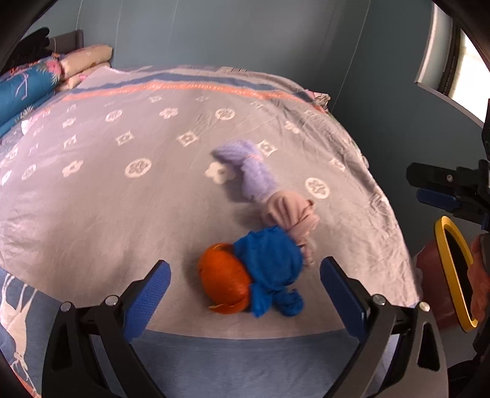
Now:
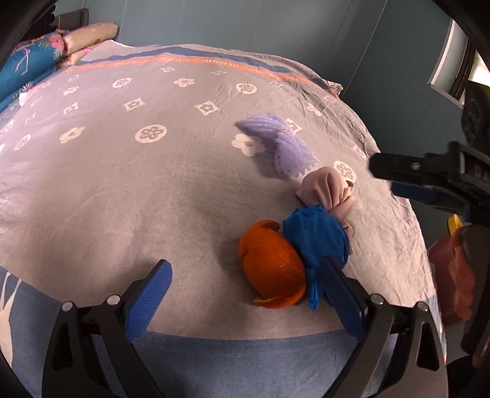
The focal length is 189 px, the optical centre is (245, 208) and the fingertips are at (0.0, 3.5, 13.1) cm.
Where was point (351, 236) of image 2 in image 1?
[310, 252]
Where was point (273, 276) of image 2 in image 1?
[219, 288]
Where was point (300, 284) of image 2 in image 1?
[243, 295]
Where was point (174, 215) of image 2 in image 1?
[153, 239]
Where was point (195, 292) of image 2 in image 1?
[166, 299]
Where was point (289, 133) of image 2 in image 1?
[254, 160]
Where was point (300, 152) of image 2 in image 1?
[261, 178]
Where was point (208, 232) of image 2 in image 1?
[179, 253]
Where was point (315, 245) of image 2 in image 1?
[261, 263]
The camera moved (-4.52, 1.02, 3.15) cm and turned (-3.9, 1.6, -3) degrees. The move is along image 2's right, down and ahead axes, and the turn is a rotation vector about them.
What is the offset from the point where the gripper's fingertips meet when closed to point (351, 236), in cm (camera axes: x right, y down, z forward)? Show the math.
Match in image 1: (310, 252)
Lens distortion: too large to triangulate
Depth ~ 17.7 cm
Right of the camera ~ 11.3 cm
Down from the camera ~ 3.0 cm
From the fingertips = (right, down, depth) - fingertips = (11.3, 3.0, 17.7) - (0.0, 3.5, 13.1) = (11.3, -0.5, 4.6) cm
Is that point where the fingertips would close? no
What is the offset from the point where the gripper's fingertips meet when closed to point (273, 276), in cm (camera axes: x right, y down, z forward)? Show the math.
Match in image 1: (219, 288)
Lens distortion: small
Without the rotation = (219, 288) rotated by (3.9, -1.6, 3) degrees = (211, 272)
Parallax in x = 211 - 273 = -62 px
Pixels from centre = 211 - 245 = -34 px
Depth = (focal length * move right - pixels from centre * move ahead) / parallax = (189 * (-4.52) - (-34) * 3.15) / (-62) = (-854.28 - (-107.1)) / (-62) = -747.18 / (-62) = 12.1 cm
Right of the camera ~ 1.9 cm
Down from the camera ~ 4.6 cm
From the fingertips = (right, down, depth) - fingertips = (1.9, 4.6, 12.1) - (0.0, 3.5, 13.1) = (1.9, 1.1, -1.0) cm
Is that point where the fingertips would close? yes
